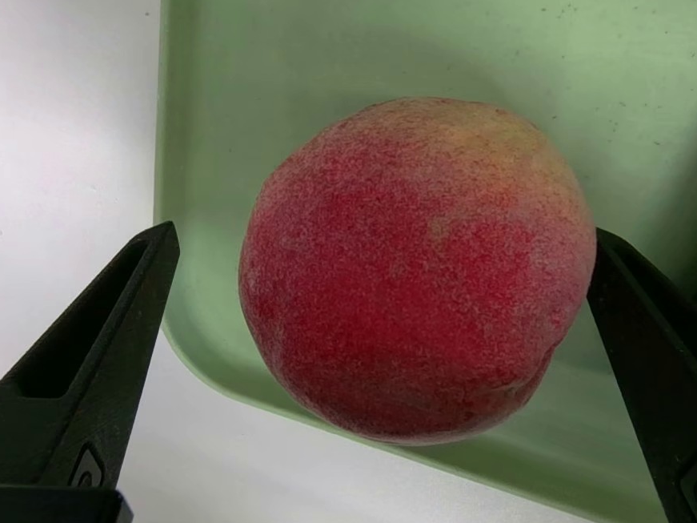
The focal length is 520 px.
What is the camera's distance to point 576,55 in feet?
0.403

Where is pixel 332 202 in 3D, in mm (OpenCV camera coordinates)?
(-3, -10, 85)

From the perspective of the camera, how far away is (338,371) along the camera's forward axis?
8.4cm

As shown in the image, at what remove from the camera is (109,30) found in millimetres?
155

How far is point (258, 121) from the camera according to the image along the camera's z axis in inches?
5.89

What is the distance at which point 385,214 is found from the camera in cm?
8.2

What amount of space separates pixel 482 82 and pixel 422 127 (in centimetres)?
5.1

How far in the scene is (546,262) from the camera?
3.17 inches

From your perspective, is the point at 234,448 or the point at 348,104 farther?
the point at 234,448

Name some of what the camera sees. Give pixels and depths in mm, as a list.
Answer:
- tray [452,37]: 129 mm
- peach [417,269]: 79 mm

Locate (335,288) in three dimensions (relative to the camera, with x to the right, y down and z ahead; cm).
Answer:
(-0.2, 0.4, 8.2)

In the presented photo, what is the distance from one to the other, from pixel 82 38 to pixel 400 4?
0.101 meters

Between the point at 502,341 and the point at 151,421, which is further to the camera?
the point at 151,421

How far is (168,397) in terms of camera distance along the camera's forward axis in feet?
0.644

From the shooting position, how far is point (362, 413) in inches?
3.40

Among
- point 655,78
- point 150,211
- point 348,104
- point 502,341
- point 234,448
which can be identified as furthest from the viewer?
point 234,448

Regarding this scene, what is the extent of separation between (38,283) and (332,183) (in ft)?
0.538

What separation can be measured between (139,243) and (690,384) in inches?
3.95
